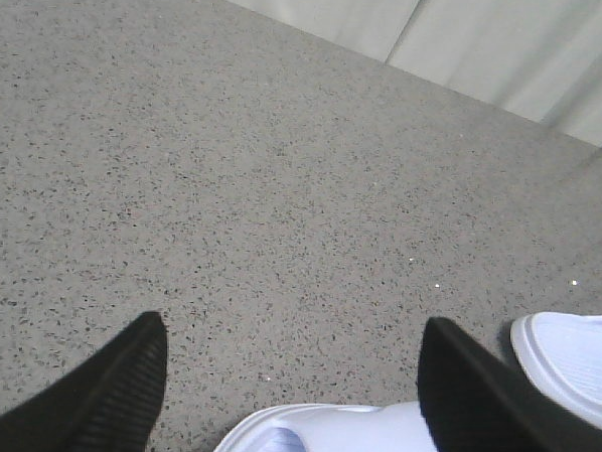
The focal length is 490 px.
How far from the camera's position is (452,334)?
0.104 meters

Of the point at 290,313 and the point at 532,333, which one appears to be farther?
the point at 532,333

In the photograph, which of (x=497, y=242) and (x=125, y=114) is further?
(x=497, y=242)

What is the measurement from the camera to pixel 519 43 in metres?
0.630

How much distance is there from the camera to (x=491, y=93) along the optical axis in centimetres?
67.7

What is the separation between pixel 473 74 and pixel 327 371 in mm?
503

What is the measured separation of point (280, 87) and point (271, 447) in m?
0.335

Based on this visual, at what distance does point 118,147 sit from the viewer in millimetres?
336

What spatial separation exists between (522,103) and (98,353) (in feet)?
2.355

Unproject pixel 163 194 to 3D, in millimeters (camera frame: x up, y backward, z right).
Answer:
(21, -326, -91)

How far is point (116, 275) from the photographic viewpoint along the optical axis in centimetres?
27.6

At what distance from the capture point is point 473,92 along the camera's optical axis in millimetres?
672

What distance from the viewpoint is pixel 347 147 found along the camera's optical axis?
45.7cm

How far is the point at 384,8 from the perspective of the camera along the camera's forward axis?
0.573m

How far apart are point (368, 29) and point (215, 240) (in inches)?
15.31

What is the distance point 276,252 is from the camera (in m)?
0.338

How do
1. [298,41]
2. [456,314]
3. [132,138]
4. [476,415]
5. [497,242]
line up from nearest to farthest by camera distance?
1. [476,415]
2. [132,138]
3. [456,314]
4. [497,242]
5. [298,41]

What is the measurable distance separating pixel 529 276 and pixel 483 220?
64 millimetres

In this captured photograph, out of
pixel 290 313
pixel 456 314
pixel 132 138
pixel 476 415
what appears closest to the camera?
pixel 476 415

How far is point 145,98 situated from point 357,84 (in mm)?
254

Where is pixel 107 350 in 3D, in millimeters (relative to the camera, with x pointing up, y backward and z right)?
(-23, -92, -35)

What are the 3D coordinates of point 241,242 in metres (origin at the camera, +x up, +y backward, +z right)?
(-0.011, -0.330, -0.040)

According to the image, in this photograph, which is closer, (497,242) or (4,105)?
(4,105)
